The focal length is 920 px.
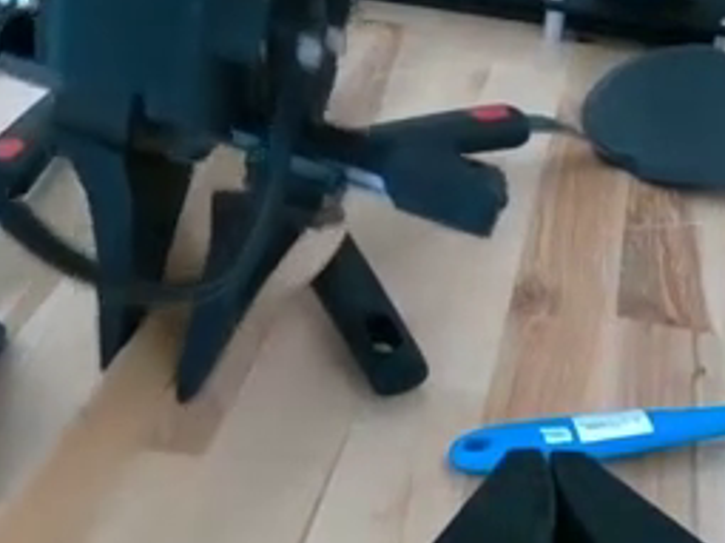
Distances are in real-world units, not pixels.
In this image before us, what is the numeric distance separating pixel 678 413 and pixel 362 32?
35.8 cm

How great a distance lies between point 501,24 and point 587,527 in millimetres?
561

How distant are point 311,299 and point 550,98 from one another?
22.5 centimetres

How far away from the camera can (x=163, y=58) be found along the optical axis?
248mm

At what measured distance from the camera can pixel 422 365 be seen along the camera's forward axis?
331mm

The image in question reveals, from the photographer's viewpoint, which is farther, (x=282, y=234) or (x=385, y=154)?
(x=282, y=234)

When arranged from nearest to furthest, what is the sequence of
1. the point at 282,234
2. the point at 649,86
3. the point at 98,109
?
the point at 98,109
the point at 282,234
the point at 649,86

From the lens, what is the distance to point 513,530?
7.8 centimetres

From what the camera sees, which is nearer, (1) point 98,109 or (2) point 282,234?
(1) point 98,109

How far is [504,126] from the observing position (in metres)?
0.42

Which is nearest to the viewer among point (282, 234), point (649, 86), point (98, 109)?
point (98, 109)

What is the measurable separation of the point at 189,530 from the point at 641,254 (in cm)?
23.1

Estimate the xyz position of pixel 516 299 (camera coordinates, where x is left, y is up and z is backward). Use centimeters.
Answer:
(-6.4, -1.2, -37.8)

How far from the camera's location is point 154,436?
31.9 cm

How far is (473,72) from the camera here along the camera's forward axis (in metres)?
0.55

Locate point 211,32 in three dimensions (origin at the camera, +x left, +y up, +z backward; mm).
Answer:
(37, 60, -245)

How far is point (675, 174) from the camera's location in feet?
1.47

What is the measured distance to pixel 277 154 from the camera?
26.9cm

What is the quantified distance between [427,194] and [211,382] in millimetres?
124

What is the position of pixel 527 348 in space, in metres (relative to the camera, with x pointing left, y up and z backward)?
(-0.065, -0.030, -0.356)

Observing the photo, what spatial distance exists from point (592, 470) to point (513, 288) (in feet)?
0.97

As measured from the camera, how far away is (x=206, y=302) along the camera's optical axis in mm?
294
